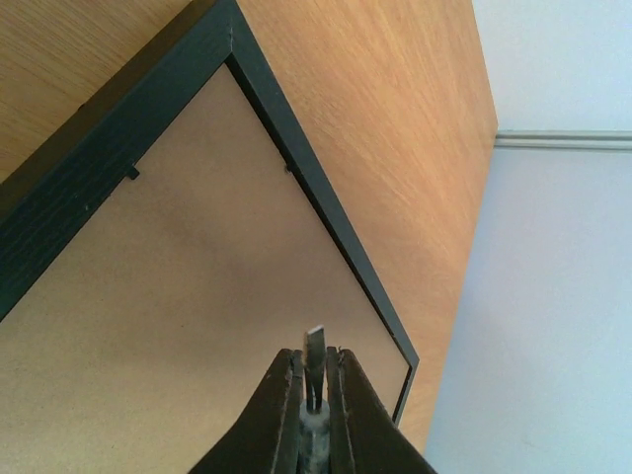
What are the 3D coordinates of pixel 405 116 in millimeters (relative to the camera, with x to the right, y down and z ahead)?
(94, -120, 391)

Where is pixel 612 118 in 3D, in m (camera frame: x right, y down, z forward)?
(0.518, -0.201, 0.662)

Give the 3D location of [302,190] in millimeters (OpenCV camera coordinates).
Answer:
(-6, -26, 231)

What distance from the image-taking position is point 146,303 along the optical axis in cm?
15.8

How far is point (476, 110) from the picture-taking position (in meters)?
0.625

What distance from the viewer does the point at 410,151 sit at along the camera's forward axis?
41.5 cm

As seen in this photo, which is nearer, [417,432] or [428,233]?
[428,233]

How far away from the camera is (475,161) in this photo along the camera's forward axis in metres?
0.671

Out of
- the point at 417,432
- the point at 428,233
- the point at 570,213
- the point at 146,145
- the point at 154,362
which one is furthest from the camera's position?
the point at 570,213

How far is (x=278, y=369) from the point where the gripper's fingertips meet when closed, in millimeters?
19

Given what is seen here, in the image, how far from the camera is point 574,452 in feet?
1.985

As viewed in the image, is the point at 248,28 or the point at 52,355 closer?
the point at 52,355

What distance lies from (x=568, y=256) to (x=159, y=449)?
2.442ft

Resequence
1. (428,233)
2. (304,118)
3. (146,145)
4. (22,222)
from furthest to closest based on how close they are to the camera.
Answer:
1. (428,233)
2. (304,118)
3. (146,145)
4. (22,222)

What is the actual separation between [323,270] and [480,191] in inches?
22.70

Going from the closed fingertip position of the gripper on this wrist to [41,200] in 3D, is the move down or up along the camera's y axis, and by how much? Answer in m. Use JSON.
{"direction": "up", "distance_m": 0.044}

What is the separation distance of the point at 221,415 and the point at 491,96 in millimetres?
712

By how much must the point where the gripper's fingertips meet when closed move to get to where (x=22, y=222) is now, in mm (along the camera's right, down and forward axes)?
(-86, -37, 18)

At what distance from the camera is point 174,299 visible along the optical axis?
16.9 cm

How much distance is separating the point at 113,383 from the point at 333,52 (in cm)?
24.0

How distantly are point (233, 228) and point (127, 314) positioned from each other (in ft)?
0.204

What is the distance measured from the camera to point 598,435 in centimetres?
59.7

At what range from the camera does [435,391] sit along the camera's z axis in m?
0.688

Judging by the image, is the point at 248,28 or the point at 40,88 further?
the point at 248,28

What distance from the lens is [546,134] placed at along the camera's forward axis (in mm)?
757

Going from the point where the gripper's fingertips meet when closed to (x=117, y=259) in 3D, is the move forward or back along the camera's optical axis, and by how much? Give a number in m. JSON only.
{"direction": "forward", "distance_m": 0.050}
